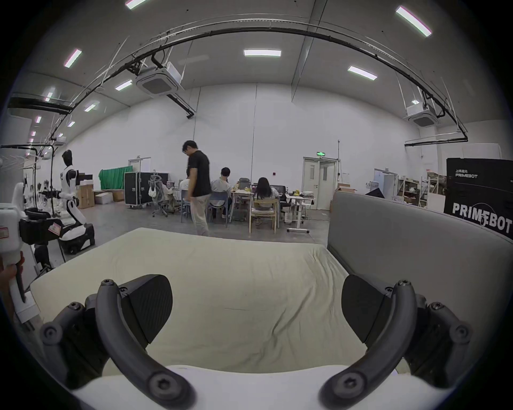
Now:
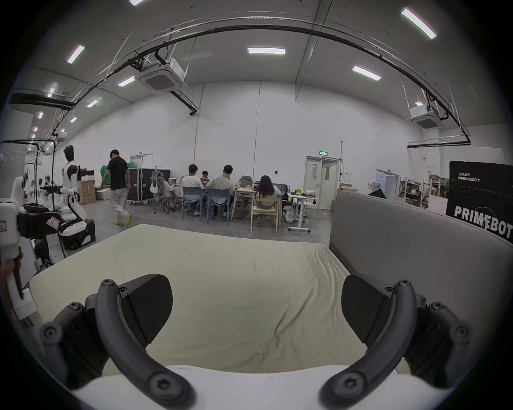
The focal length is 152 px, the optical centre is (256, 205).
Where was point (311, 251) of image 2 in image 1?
[309, 251]
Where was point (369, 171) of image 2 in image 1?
[367, 170]
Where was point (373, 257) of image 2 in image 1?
[370, 256]
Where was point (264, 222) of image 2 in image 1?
[263, 224]
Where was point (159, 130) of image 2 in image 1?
[157, 134]
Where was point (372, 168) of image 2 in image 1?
[370, 167]
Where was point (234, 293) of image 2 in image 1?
[233, 295]
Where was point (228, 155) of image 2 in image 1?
[225, 158]
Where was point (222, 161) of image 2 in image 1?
[220, 163]
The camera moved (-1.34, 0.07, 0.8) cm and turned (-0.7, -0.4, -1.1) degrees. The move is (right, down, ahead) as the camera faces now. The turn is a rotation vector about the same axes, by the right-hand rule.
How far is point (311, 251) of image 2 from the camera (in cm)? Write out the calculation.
Match in image 1: (309, 251)
Lens distortion: small
Corrected for the turn = (309, 251) rotated by (0.7, 0.4, 1.1) degrees = (309, 250)
Shift in x = 309 - 311 = -2 px, too small to triangulate
Depth: about 117.2 cm
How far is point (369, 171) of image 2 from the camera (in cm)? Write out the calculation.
Match in image 1: (367, 170)
Lens distortion: too large to triangulate
Depth: about 560.1 cm
